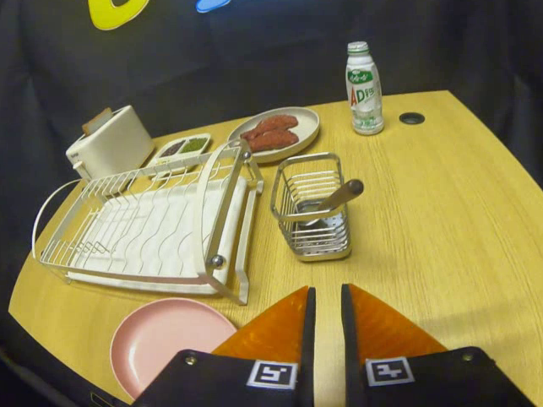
depth of the table at (453,239)
(in cm) Round it. Format: JSON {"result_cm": 26}
What is the distance between the camera and point (95,209) in cm? Round it. Format: JSON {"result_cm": 59}
Do you think point (381,266) or point (195,38) is closer to the camera? Format: JSON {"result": "point (381,266)"}
What's the distance to point (327,122) from the camera position in cm? Round it. Format: JSON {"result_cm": 59}
Roughly how far is point (195,38) from the table at (453,239) in the actual scene in cm? Round it. Format: JSON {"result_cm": 78}
How far are point (327,122) and point (479,256) from each other in cm? Round it. Format: JSON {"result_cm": 47}
i need the depth for point (479,256)
(in cm) Round it. Format: JSON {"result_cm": 23}
